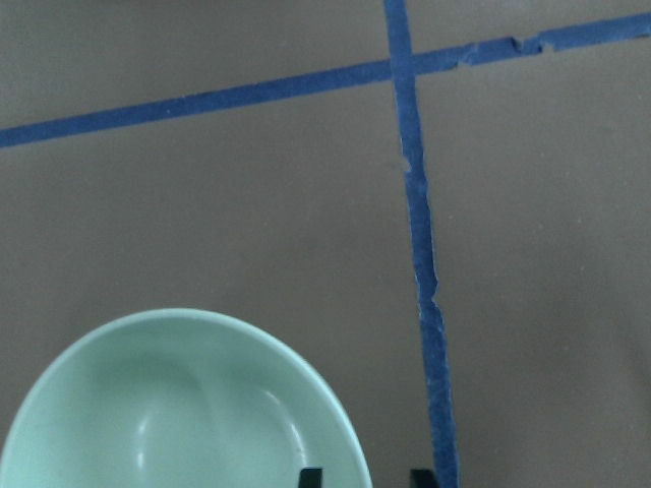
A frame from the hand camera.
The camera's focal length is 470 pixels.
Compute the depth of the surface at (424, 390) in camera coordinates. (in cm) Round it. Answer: 20 centimeters or so.
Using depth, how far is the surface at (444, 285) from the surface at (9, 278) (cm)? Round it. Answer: Just about 22 centimeters.
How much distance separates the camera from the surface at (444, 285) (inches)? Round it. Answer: Roughly 8 inches.
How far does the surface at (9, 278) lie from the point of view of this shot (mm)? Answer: 240 millimeters, roughly.
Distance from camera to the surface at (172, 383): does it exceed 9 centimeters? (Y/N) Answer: Y
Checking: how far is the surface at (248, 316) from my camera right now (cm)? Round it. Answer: Around 21 centimeters.
